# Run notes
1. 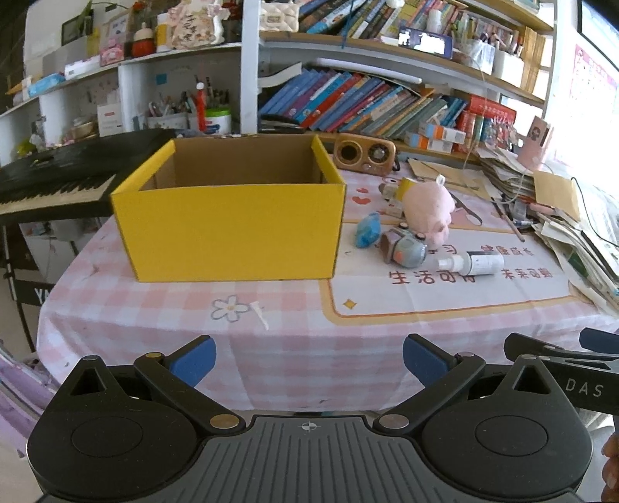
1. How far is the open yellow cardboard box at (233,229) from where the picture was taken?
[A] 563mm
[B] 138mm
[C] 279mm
[C] 279mm
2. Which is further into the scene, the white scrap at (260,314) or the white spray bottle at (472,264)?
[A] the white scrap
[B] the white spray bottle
[B] the white spray bottle
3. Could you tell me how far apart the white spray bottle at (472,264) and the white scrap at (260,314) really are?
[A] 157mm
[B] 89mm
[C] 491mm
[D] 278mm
[D] 278mm
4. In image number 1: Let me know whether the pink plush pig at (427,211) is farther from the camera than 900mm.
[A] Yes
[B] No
[B] No
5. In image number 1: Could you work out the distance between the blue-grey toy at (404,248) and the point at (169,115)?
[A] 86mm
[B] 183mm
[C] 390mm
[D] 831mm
[D] 831mm
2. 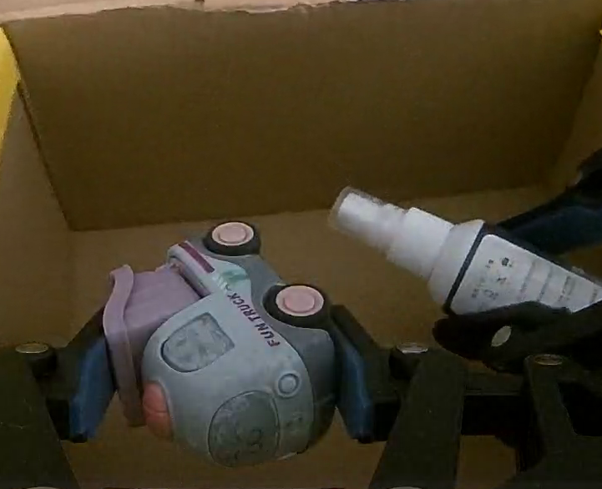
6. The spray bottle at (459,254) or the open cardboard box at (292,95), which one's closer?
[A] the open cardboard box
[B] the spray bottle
[B] the spray bottle
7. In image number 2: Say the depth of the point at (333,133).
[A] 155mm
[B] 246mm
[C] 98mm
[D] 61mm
[B] 246mm
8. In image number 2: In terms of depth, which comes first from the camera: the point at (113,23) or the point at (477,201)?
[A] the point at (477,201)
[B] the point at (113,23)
[B] the point at (113,23)
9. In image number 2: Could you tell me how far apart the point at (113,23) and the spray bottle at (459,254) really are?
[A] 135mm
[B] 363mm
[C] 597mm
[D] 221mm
[A] 135mm
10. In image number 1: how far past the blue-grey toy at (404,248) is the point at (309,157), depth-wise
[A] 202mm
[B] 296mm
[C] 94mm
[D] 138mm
[C] 94mm
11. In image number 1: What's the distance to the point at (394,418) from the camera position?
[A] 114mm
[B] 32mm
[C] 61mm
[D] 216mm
[C] 61mm
